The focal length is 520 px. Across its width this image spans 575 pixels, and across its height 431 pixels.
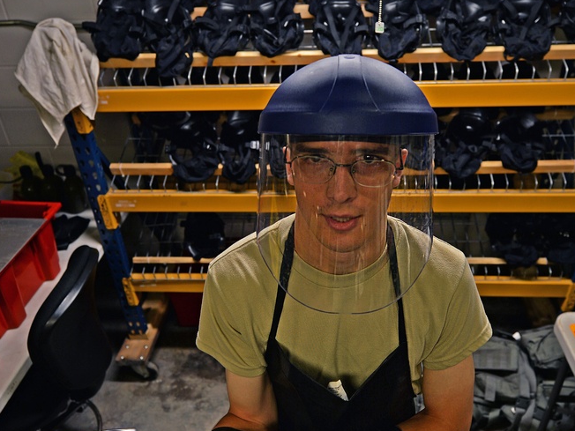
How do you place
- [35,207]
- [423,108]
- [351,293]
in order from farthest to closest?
[35,207] → [351,293] → [423,108]

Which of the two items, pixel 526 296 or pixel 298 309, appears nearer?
pixel 298 309

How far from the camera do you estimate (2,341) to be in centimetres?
213

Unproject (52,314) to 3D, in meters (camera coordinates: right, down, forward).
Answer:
(-0.80, 0.34, 1.87)

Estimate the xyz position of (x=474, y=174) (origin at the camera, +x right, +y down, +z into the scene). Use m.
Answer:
(0.83, -0.18, 2.28)

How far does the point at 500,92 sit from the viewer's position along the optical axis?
2.04 m

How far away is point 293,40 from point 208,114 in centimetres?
70

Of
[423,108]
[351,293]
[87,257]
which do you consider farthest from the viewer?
[87,257]

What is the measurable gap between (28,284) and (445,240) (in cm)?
183

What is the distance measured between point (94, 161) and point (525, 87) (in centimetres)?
185

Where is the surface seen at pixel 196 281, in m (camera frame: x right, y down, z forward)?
(-0.47, 0.35, 2.76)

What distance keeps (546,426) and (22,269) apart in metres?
2.37

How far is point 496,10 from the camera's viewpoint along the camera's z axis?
2.15 m

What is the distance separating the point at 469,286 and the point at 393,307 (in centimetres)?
17

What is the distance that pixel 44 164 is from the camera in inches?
123

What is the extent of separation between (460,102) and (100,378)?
73.0 inches

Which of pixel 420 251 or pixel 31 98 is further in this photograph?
pixel 31 98

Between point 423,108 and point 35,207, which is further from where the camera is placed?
point 35,207

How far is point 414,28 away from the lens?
2103 millimetres

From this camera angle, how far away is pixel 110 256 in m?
2.74

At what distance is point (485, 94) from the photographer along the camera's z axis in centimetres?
205

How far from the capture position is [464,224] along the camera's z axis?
283 centimetres

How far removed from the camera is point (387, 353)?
1.16 m
